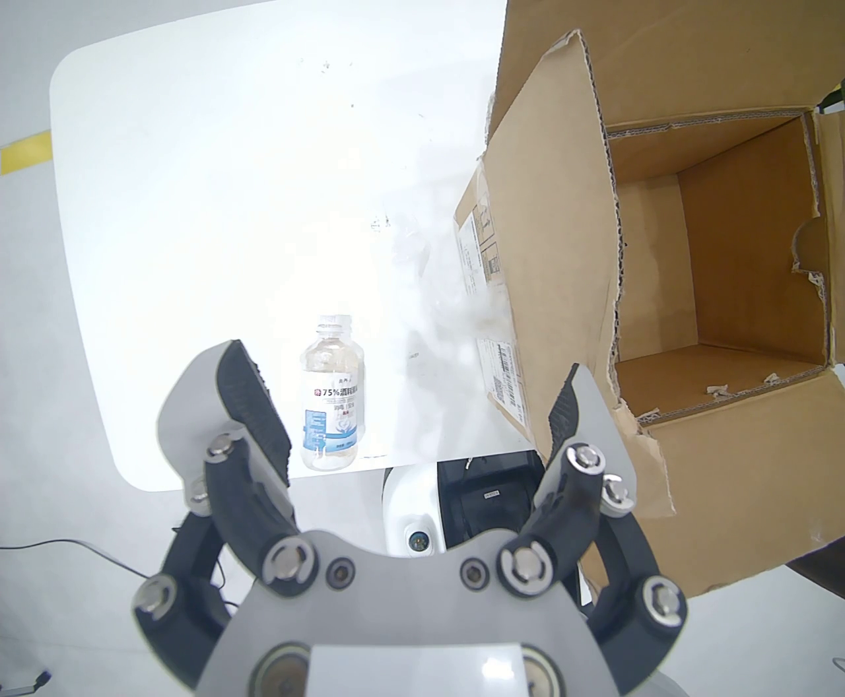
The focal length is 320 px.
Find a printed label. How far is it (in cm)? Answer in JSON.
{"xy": [330, 395], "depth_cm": 34.9}
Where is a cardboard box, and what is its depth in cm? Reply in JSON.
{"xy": [682, 274], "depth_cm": 37.1}
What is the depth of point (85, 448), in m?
1.01
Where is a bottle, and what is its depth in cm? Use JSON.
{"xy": [330, 362], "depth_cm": 35.1}
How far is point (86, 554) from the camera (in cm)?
104.7
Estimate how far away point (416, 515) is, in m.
0.72
